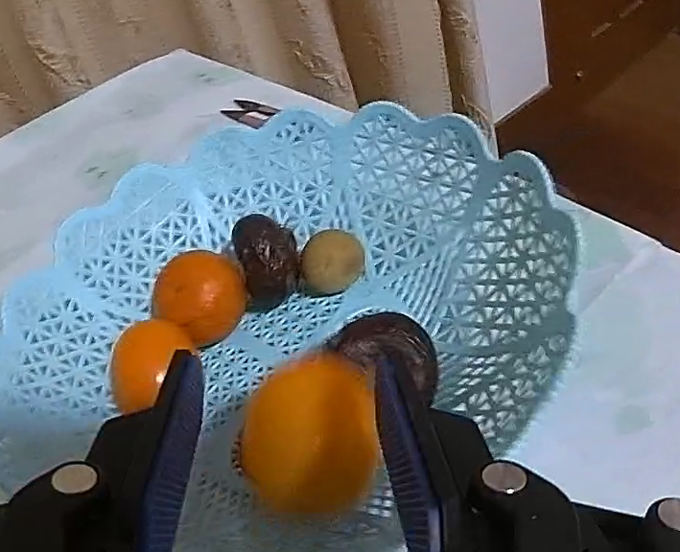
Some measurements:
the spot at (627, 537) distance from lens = 7.4 centimetres
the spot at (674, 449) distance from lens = 16.4 centimetres
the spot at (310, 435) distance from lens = 14.5 centimetres
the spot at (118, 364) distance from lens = 20.4 centimetres
